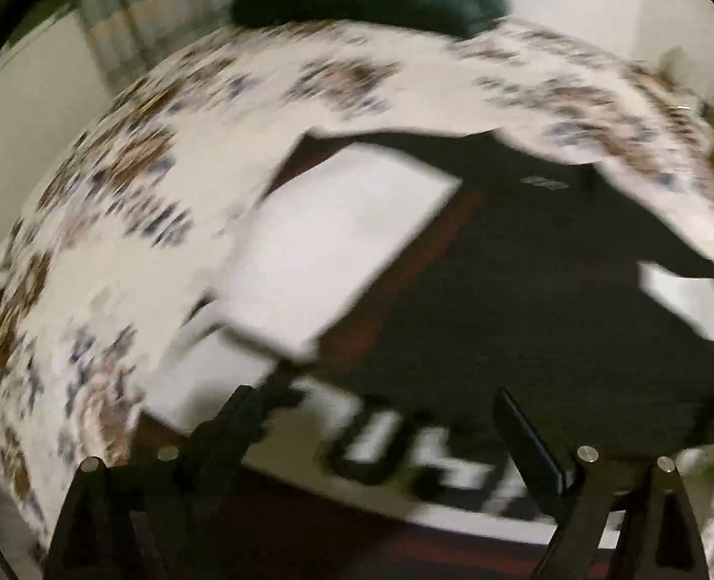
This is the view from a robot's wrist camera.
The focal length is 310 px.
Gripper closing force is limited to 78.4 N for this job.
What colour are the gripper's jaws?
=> Black
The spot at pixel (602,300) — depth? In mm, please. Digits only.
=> 202
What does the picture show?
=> A black, white and dark red long-sleeved top lies spread on a floral bedspread, with a two-jawed gripper in front of it.
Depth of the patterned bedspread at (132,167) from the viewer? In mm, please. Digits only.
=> 399
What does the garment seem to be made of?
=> Soft knitted fabric
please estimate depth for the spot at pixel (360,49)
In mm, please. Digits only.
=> 519
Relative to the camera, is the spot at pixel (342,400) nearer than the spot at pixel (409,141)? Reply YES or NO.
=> YES
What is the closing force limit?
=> The closing force limit is 78.4 N.
